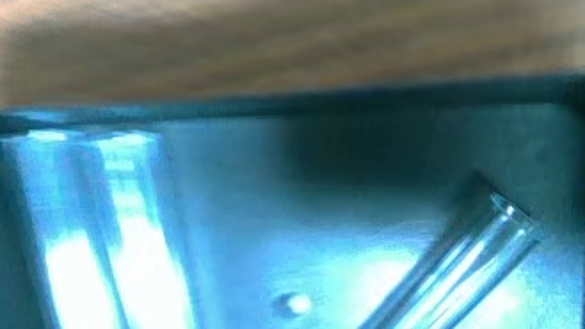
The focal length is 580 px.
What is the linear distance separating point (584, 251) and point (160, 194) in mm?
120

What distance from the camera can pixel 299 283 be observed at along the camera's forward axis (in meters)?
0.172

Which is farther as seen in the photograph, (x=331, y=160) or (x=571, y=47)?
(x=331, y=160)

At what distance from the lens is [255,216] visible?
0.562 ft

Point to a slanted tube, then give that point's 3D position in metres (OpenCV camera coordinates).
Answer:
(409, 319), at (0.034, 0.045, 0.164)

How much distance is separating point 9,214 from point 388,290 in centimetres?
11.6

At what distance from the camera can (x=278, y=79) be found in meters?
0.162

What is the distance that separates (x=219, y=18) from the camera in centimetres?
16.3

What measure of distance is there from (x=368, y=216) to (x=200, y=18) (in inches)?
2.83

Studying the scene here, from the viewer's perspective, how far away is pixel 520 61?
14.4cm

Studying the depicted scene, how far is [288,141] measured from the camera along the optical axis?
0.164 metres

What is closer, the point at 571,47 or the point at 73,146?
the point at 571,47

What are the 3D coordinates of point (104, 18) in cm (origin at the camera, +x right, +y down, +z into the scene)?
(-5.4, -4.2, 17.3)

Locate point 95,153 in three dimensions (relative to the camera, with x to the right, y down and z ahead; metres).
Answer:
(-0.060, -0.003, 0.179)

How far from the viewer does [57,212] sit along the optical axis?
184 millimetres

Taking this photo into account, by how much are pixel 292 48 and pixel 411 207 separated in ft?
0.176

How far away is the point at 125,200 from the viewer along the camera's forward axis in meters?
0.181
